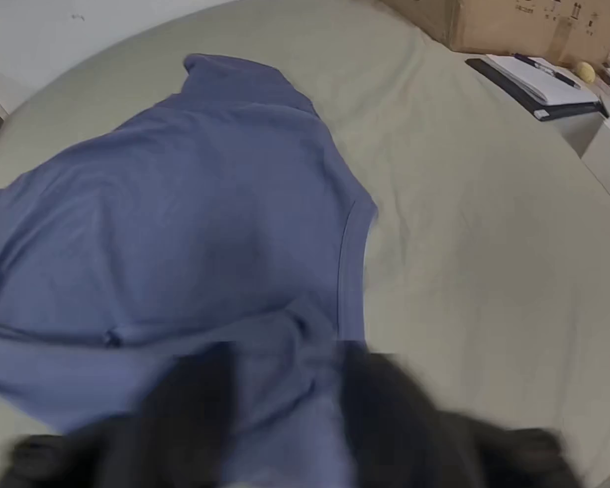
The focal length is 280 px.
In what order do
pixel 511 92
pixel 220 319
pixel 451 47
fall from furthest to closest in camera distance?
pixel 451 47, pixel 511 92, pixel 220 319

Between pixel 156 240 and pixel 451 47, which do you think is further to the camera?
pixel 451 47

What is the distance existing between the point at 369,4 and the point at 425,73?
0.38 metres

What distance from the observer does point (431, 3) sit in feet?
1.16

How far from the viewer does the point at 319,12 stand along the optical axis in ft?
1.55

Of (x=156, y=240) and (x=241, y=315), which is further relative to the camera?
(x=156, y=240)

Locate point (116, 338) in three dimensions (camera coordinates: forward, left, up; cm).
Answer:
(16.9, 13.6, -7.2)

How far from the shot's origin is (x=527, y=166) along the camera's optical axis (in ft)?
0.76

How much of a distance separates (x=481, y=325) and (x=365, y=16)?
591mm

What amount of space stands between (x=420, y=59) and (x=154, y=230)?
0.42m

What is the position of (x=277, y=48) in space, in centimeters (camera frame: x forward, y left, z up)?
(38.4, 4.1, 31.7)

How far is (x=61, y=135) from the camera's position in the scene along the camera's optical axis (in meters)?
0.37

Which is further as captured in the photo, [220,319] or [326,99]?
[326,99]

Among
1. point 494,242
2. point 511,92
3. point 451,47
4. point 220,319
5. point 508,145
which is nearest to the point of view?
point 220,319

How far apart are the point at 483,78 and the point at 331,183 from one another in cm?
31.9

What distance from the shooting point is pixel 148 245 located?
0.671ft

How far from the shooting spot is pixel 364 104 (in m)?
0.29

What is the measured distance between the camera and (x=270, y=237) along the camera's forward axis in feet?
0.65

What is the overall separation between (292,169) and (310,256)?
0.08 meters

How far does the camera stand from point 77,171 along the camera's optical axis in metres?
0.24

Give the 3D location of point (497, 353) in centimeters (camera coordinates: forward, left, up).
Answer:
(16.2, -13.8, -7.9)

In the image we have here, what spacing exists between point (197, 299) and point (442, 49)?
49.8 centimetres

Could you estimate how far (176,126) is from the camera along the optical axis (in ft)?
0.82
